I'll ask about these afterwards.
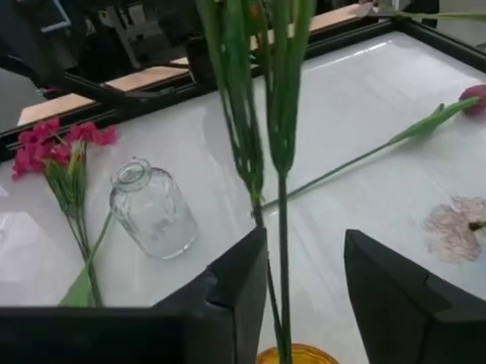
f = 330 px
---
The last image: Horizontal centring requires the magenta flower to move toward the left.
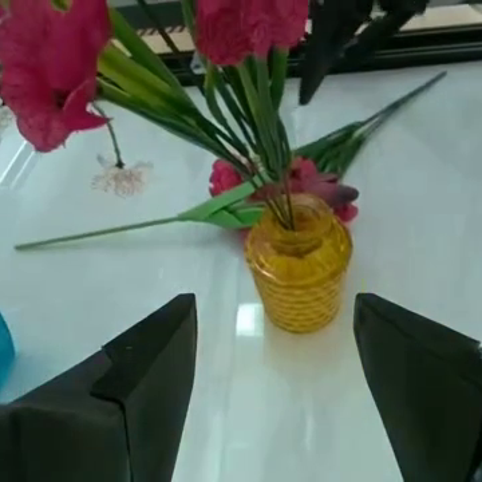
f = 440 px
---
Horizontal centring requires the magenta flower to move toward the right.
